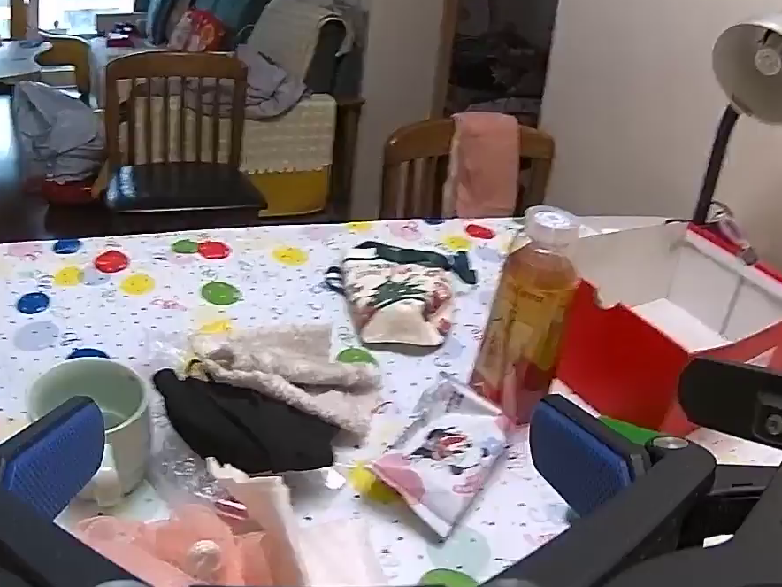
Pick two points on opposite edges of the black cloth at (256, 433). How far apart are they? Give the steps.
Physical size ~ 12.2 cm
Edges: (164, 399), (332, 462)
Size in pixels = sqrt((332 - 164)**2 + (462 - 399)**2) = 179 px
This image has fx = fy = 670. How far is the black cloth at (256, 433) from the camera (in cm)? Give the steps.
Depth = focal length * physical size / size in pixels = 670 * 12.2 / 179 = 45.7 cm
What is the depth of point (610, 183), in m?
1.309
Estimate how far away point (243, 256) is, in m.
0.796
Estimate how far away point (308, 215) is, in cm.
235.8
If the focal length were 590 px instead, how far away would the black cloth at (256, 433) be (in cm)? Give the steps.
Depth = focal length * physical size / size in pixels = 590 * 12.2 / 179 = 40.2 cm
